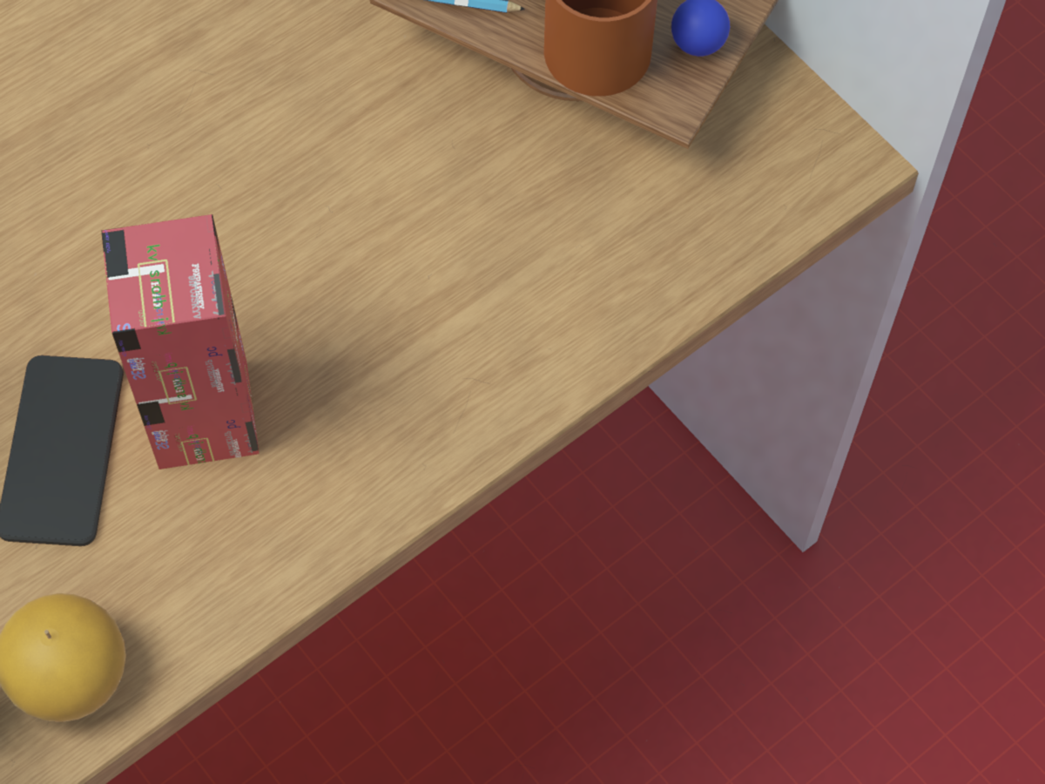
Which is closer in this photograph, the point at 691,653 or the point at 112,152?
the point at 112,152

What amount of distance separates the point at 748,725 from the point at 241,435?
0.88 metres

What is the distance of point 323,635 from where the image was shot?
2202mm

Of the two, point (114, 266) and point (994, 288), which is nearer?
point (114, 266)

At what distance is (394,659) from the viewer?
2.19 metres

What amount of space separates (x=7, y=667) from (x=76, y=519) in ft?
0.46

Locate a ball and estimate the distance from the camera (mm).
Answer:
(700, 26), 1527 mm

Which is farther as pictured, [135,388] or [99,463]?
[99,463]

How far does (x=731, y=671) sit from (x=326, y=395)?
82.1 centimetres

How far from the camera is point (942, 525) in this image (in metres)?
2.26

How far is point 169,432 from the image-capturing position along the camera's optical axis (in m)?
1.43

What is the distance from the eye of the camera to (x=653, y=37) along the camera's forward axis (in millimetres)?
1569

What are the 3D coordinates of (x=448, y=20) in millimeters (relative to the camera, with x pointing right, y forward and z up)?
(-55, 1574, 276)

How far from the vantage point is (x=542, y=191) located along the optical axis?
158.4cm

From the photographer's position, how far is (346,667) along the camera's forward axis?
7.174ft

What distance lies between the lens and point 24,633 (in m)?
1.35

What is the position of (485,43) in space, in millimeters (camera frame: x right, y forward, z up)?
(-27, 1565, 257)

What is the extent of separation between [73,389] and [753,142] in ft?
1.76
